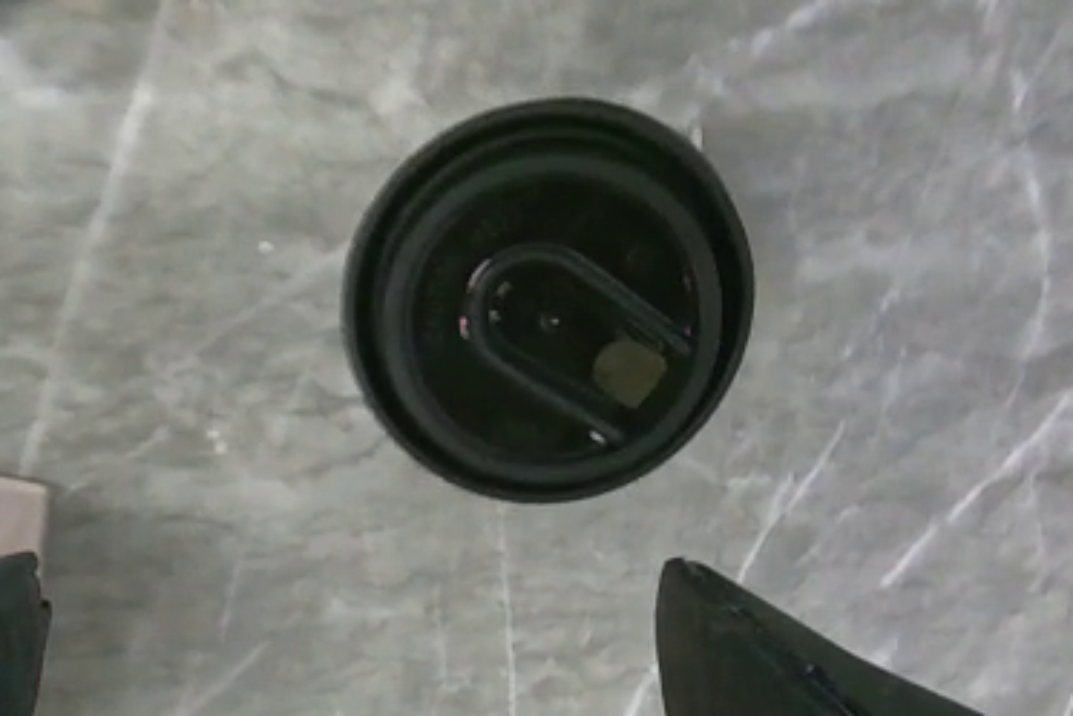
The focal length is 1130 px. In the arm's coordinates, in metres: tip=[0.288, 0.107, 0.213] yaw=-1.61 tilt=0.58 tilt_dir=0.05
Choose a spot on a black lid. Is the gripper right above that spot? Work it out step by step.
Black lid: at (550, 265)
Going straight down, the gripper lands at: (392, 400)
Gap right in the picture ≈ 0.033 m
Gap up in the picture ≈ 0.029 m
Picture right, in the arm's axes = (cos(yaw), sin(yaw)) = (cos(-1.61), sin(-1.61)) = (-0.039, -0.999)
Picture up, in the arm's axes = (-sin(yaw), cos(yaw)) = (0.999, -0.039)
Move = gap right × picture right + gap up × picture up = 0.033 × (-0.039, -0.999) + 0.029 × (0.999, -0.039) = (0.028, -0.034) m
Goal = tip + move = (0.288, 0.107) + (0.028, -0.034) = (0.316, 0.073) m
Length of the move = √(0.028² + (-0.034)²) = 0.044 m
Lined up (within 0.02 m)? 0.044 ≥ 0.02, so no
